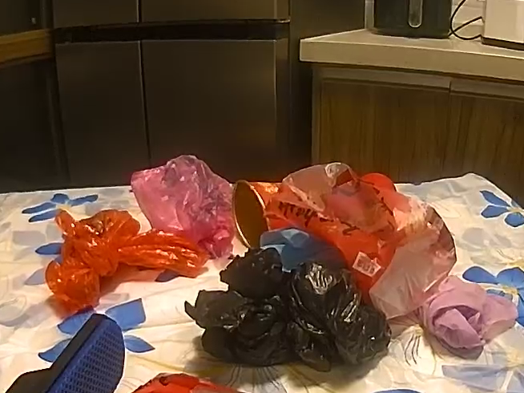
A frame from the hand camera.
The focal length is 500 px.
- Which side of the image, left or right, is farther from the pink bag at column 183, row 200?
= right
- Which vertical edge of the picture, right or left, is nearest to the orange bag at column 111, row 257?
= left
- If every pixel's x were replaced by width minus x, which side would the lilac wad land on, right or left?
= left
